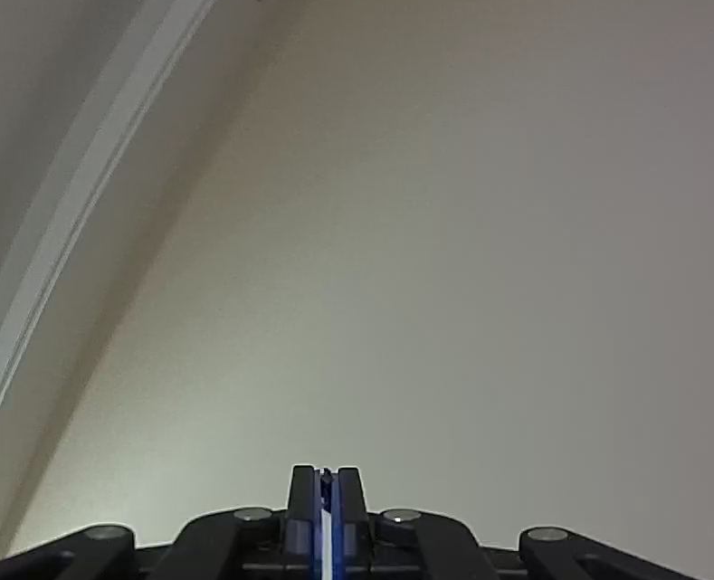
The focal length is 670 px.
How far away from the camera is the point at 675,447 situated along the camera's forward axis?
1.660 m

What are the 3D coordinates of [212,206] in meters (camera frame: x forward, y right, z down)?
(2.041, -0.443, -0.260)

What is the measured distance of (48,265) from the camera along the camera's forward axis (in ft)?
6.004

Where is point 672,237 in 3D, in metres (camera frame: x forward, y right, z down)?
(1.679, 0.850, -0.152)

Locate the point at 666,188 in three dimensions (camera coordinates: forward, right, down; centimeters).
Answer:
(168.8, 84.0, -28.5)

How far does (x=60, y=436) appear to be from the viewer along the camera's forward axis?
218.1 centimetres

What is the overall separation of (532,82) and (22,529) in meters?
2.356

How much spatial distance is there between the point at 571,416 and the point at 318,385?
28.44 inches

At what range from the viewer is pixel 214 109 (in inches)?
80.16

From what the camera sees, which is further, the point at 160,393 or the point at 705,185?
the point at 160,393

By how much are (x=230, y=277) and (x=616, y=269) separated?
111.9 cm

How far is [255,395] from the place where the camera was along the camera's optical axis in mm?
1993

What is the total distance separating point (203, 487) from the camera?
2.044m

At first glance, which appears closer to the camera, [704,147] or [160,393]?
[704,147]

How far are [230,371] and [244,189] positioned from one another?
55.3 centimetres

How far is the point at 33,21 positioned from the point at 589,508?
2.034 metres

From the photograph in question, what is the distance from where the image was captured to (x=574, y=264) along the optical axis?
1.752 meters

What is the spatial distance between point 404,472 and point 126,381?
0.953 m

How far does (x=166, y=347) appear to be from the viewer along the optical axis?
2072 mm

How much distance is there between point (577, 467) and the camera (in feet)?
5.691
